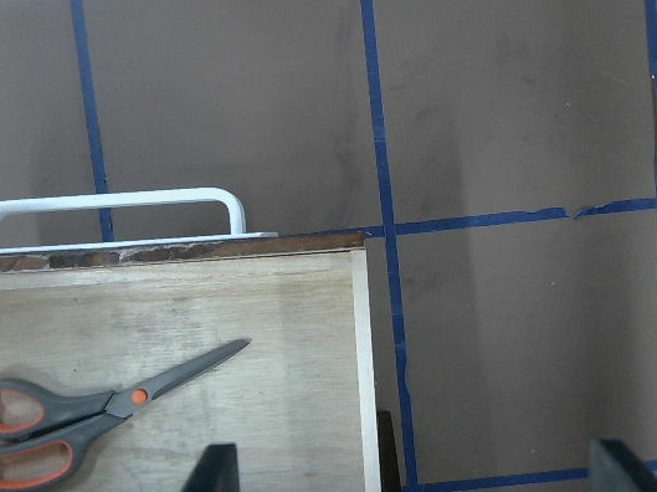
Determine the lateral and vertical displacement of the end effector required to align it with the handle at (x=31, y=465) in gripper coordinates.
left: 0.233 m, down: 0.109 m
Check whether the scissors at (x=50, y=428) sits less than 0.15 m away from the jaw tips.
no
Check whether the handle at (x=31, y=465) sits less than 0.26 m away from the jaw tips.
no
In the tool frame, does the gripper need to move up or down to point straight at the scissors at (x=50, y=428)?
down
